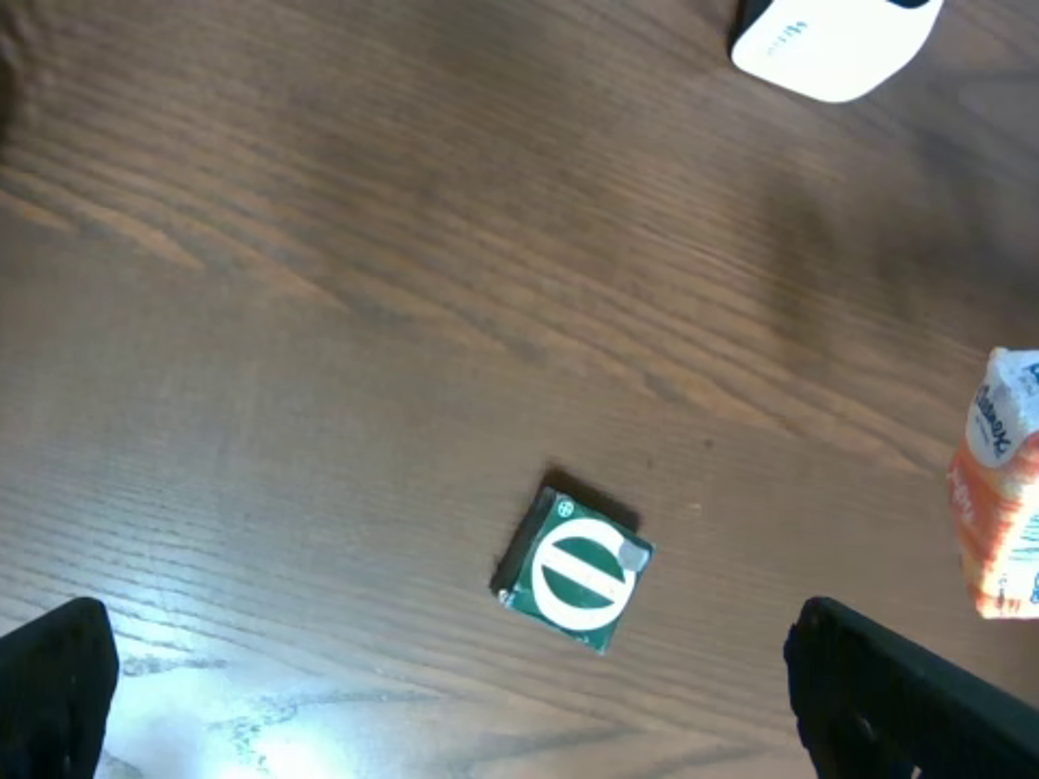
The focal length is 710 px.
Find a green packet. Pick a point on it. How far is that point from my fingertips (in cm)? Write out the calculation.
Where the fingertips would meet: at (438, 640), depth ≈ 9.5 cm
Green packet: at (576, 561), depth ≈ 35.4 cm
Forward = object depth - fingertip depth = 35.4 - 9.5 = 25.9 cm
Right of the fingertips ≈ 6.7 cm
Down from the fingertips ≈ 5.2 cm
Total distance = sqrt(forward^2 + right^2 + down^2) = sqrt(25.9^2 + 6.7^2 + 5.2^2) = 27.3 cm
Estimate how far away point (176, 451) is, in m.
0.336
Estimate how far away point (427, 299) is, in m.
0.365
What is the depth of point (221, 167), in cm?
34.4
